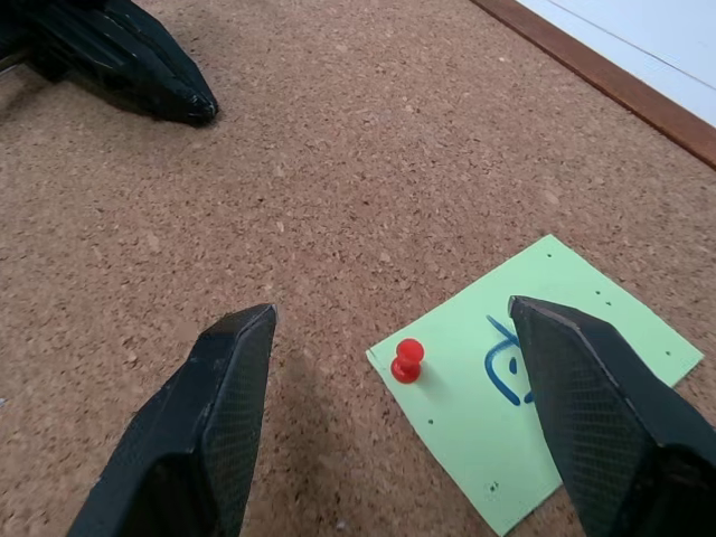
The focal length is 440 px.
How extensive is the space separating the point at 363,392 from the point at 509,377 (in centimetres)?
3.9

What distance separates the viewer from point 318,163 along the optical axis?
0.525 ft

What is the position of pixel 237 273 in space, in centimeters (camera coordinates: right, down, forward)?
(-3.5, 0.1, 13.4)

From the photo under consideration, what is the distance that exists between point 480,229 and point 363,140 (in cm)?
5.7

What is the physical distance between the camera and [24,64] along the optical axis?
19.5 centimetres

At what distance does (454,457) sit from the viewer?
0.106 metres

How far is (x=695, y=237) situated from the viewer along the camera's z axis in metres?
0.142

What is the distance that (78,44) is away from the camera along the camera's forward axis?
15.9 centimetres

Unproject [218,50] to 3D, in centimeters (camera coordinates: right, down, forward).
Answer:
(-6.2, -10.2, 20.2)

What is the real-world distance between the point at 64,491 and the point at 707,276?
0.186 meters

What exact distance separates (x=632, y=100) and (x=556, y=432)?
0.516 ft

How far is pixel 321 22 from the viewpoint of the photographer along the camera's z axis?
0.216m

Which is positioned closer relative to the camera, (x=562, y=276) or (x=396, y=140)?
(x=562, y=276)

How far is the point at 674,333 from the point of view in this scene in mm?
123

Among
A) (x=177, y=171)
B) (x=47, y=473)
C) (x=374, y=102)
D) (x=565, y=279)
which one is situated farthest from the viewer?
(x=374, y=102)

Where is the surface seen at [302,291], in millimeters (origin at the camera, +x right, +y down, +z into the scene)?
(-15, 6, 131)

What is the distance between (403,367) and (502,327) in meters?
0.032

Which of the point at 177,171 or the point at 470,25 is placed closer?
the point at 177,171

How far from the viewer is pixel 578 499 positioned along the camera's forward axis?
78 mm

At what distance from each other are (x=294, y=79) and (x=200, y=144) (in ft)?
0.173

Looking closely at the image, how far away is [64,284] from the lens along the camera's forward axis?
0.132 m

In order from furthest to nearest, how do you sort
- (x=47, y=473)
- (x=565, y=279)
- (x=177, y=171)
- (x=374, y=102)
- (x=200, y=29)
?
(x=200, y=29)
(x=374, y=102)
(x=177, y=171)
(x=565, y=279)
(x=47, y=473)

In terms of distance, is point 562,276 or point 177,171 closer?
point 562,276
